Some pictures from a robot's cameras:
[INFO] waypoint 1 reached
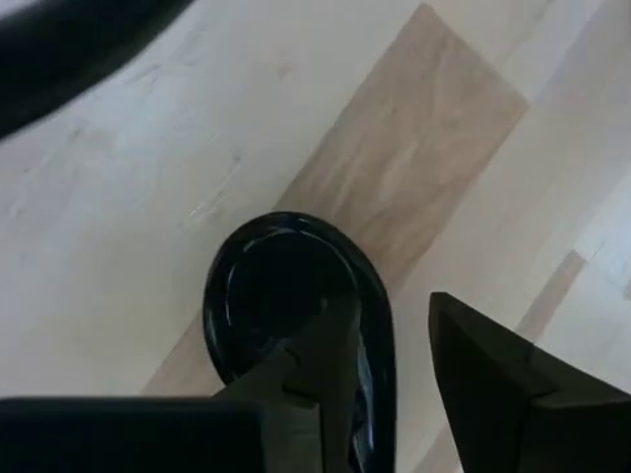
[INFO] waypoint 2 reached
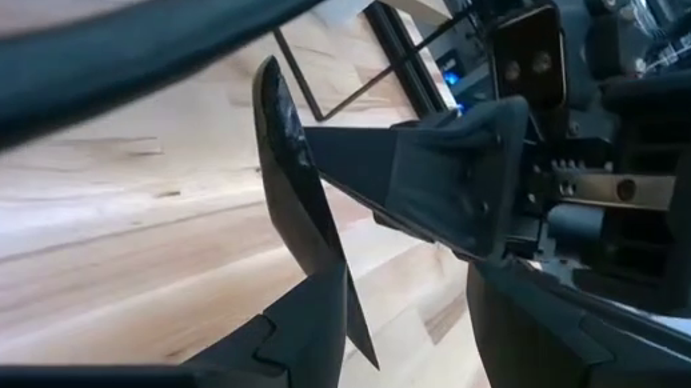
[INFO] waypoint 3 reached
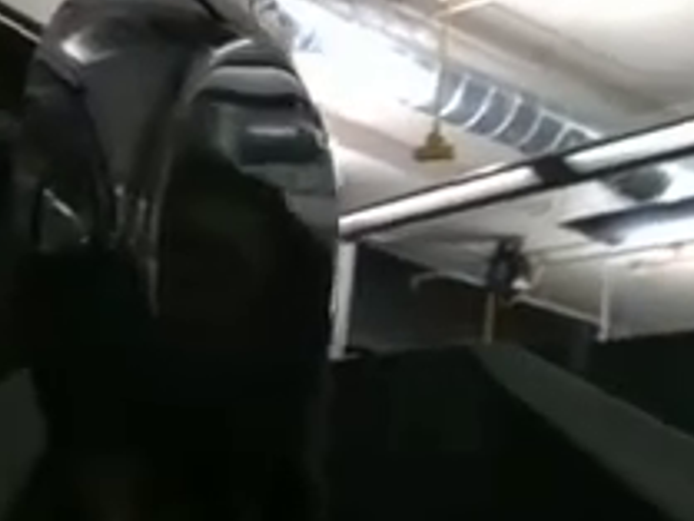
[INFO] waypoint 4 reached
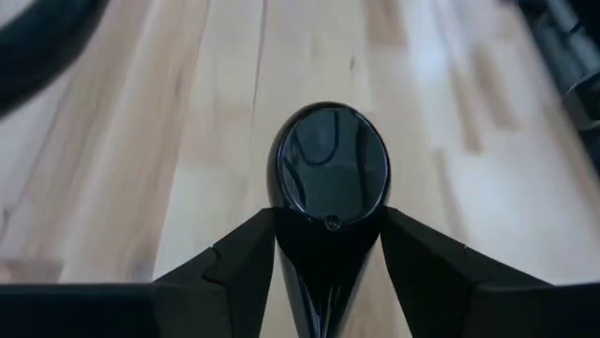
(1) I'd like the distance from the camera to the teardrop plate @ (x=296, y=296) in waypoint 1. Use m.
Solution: 0.114
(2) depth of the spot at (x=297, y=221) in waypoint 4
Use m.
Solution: 0.100
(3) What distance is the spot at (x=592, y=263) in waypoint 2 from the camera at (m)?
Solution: 0.132
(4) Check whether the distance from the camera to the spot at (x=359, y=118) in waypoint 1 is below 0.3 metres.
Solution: yes
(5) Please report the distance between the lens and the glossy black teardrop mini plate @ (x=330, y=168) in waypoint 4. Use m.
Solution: 0.106
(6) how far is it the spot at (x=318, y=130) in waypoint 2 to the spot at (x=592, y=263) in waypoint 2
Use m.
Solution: 0.102
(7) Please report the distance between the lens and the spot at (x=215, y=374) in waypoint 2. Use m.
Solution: 0.037
